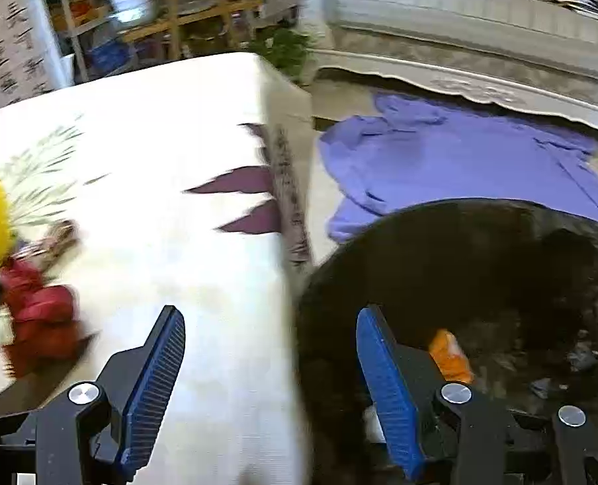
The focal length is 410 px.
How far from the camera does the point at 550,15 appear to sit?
113.3 cm

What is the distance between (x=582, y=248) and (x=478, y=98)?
55.72 inches

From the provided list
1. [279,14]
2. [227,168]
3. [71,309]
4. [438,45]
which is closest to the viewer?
[71,309]

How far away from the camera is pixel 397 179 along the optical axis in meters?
1.249

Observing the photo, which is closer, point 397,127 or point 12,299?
point 12,299

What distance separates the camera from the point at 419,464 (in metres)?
0.066

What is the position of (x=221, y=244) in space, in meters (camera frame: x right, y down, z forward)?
(-0.038, 0.001, 0.202)

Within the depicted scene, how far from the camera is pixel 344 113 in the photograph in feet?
5.248

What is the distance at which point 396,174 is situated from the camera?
1260mm

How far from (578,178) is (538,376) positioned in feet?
3.900

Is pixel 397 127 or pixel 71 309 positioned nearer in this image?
pixel 71 309

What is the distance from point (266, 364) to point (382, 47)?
65.73 inches

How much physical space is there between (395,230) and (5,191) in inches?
12.52

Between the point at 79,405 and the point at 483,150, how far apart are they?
146.6 centimetres

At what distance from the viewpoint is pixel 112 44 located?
142.4cm

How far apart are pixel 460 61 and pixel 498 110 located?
278mm

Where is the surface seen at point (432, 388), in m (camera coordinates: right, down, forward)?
(0.030, 0.033, 0.085)

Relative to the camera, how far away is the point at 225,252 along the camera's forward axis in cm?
19.9

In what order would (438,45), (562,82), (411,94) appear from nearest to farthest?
(562,82)
(438,45)
(411,94)

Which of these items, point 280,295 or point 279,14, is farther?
point 279,14

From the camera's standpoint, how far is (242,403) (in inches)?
5.66

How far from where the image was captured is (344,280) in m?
0.295

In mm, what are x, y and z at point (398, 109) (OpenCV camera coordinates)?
(412, -537, 1572)
